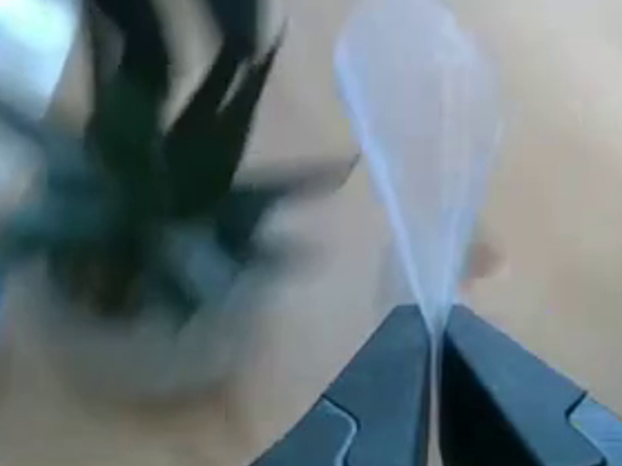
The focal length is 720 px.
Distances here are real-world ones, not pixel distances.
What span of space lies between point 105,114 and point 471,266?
6.73 inches

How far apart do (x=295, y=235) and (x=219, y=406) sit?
80 millimetres

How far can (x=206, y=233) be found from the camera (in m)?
0.215

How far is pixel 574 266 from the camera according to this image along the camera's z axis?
0.320 m

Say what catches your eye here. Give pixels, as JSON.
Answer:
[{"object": "clear plastic wrapper", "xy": [418, 105]}]

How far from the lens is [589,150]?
350mm

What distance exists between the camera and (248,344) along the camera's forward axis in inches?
11.62

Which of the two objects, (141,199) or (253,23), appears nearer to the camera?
(253,23)

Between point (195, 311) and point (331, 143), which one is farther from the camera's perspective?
point (331, 143)

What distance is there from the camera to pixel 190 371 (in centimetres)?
24.6

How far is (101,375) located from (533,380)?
18.9 cm

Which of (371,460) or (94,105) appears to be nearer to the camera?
(371,460)

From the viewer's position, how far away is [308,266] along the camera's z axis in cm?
31.2

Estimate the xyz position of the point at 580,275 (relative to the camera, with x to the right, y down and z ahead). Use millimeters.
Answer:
(122, 19, 318)

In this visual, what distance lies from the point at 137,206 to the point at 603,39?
0.953ft

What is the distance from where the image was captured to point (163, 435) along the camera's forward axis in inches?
10.91

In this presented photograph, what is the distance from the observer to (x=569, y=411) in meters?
0.070

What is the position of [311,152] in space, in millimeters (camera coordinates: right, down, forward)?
(1, -38, 339)
